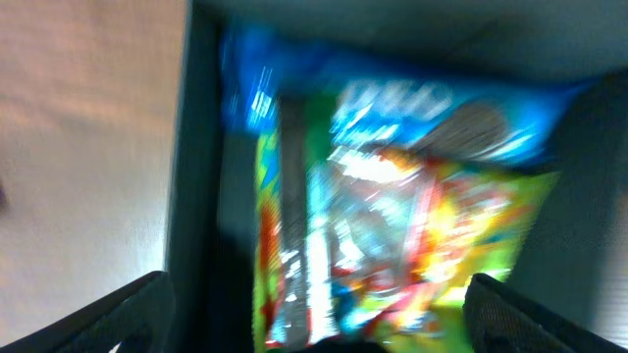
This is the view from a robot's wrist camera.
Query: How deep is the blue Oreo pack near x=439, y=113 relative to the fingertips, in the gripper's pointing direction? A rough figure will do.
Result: About 0.10 m.
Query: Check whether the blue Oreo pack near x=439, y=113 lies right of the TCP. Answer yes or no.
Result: Yes.
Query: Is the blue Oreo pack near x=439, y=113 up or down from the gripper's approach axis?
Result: Up.
